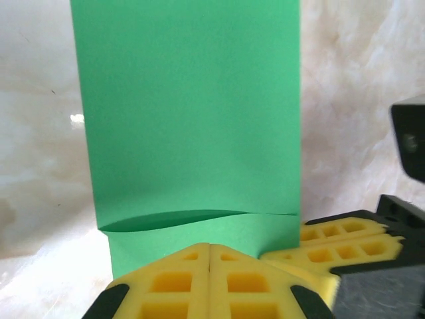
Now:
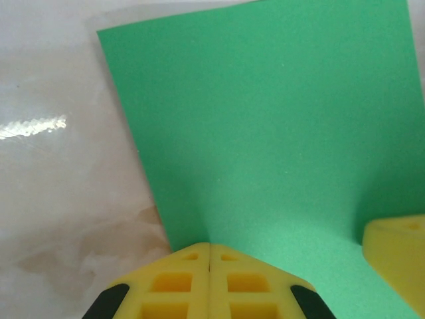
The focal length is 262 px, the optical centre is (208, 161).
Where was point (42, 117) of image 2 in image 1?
out of view
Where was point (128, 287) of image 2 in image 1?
on the gripper
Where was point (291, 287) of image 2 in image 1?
on the gripper
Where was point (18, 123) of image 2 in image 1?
out of view
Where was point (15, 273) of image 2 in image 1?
out of view
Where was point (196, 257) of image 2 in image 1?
on the gripper
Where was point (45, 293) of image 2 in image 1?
out of view
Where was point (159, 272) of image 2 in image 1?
on the gripper
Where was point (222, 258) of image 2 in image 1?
on the gripper
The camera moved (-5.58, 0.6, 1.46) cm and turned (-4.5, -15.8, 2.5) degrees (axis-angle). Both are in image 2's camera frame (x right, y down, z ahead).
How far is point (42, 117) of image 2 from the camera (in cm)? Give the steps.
Same point in image 1: out of view, so can't triangulate
Depth by eye ≈ 6.8 cm
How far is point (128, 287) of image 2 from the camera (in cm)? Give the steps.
Same point in image 1: it moves with the camera, so can't triangulate
Depth by eye ≈ 6.3 cm
